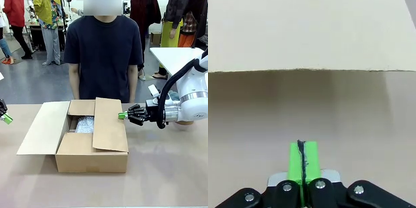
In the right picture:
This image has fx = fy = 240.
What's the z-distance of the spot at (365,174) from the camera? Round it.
30 centimeters
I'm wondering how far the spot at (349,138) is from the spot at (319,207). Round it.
22 centimeters
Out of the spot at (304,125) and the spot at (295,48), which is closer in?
The spot at (295,48)
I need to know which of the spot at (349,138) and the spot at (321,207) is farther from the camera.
The spot at (349,138)
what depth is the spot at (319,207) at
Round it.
10 centimeters
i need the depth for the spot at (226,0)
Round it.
22 centimeters
